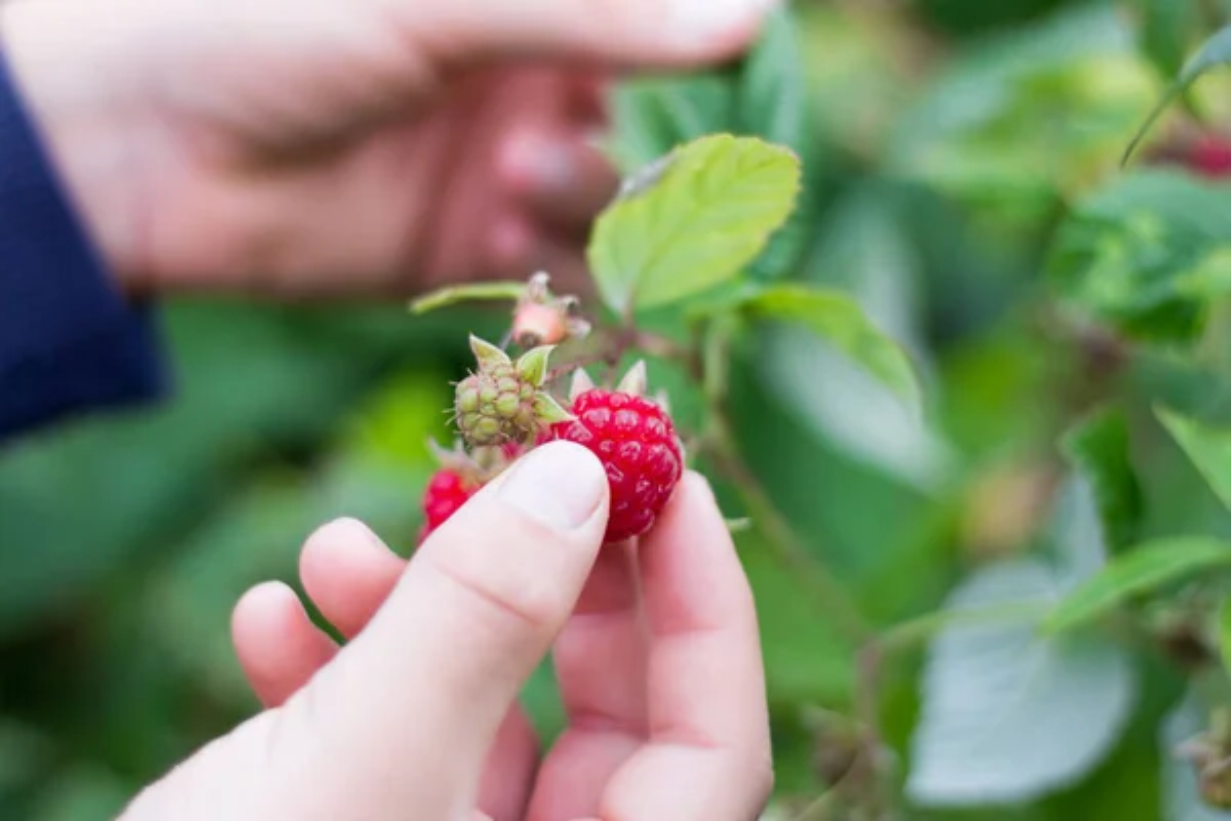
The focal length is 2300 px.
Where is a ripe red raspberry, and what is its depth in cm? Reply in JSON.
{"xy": [626, 454], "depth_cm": 30.7}
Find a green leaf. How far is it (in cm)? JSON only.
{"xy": [1014, 698], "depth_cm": 39.2}
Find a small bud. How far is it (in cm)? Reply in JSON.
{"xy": [546, 315], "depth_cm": 32.5}
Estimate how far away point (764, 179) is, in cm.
32.6
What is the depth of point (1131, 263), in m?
0.370
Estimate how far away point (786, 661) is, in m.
0.476
